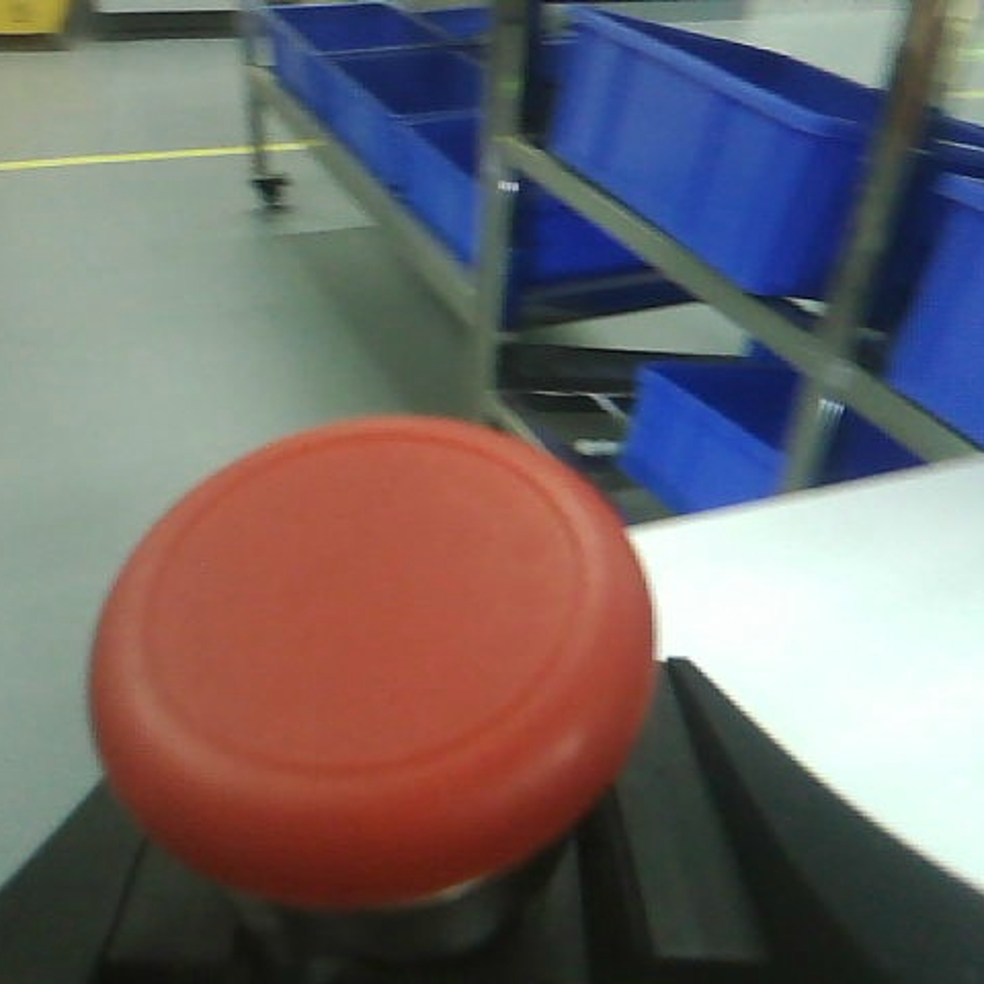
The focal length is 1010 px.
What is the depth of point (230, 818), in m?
0.065
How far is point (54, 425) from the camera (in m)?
1.956
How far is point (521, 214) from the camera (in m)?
1.469
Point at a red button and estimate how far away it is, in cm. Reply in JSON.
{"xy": [372, 661], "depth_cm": 7.2}
